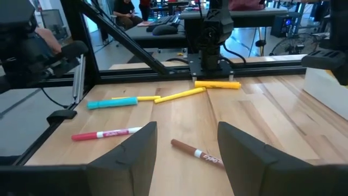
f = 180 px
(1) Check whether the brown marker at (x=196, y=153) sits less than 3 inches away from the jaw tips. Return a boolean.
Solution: False
